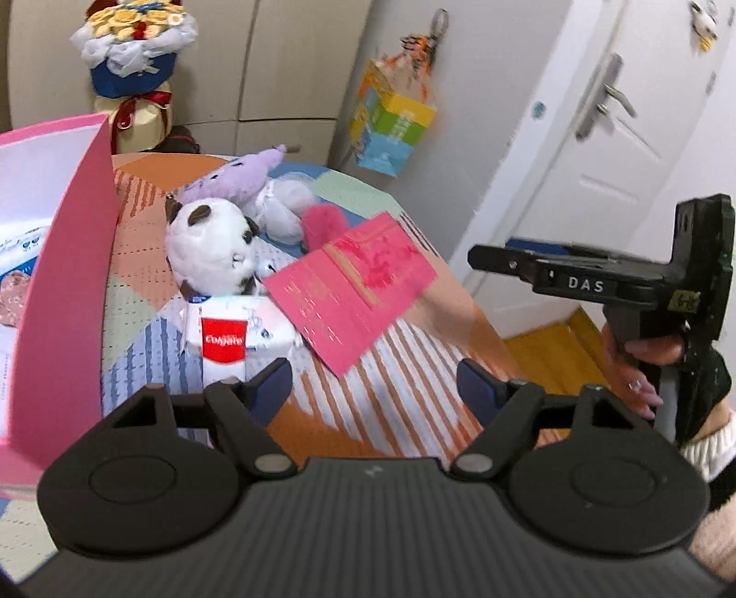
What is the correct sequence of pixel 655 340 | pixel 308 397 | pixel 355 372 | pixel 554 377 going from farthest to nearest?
pixel 554 377, pixel 355 372, pixel 308 397, pixel 655 340

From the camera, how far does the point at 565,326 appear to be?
4.853 feet

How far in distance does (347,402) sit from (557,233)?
0.853 m

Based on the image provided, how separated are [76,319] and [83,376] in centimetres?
3.4

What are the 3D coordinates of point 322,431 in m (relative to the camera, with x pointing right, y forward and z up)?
(-0.033, 0.213, -0.099)

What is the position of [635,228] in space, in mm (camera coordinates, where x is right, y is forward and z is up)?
(1090, 1097, 228)

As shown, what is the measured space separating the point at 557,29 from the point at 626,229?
942 mm

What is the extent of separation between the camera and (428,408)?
247 mm

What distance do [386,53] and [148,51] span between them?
2.166 ft

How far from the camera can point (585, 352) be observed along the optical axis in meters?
1.383

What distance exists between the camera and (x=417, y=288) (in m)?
0.341

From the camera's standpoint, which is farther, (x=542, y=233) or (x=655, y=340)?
(x=542, y=233)

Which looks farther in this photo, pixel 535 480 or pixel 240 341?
pixel 240 341

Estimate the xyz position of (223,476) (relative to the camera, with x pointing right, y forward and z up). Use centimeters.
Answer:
(-2.8, 5.3, -3.6)

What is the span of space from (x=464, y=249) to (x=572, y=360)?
976mm

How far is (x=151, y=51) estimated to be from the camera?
16.86 inches

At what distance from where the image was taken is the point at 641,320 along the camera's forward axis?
16.3cm

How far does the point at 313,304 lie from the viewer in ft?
0.850

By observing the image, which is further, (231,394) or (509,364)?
(509,364)

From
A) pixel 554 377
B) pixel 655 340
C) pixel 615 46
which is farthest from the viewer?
pixel 554 377

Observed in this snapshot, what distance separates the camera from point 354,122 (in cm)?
84.4

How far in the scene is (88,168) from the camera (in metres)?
0.175

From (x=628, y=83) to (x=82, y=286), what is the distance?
0.985 m
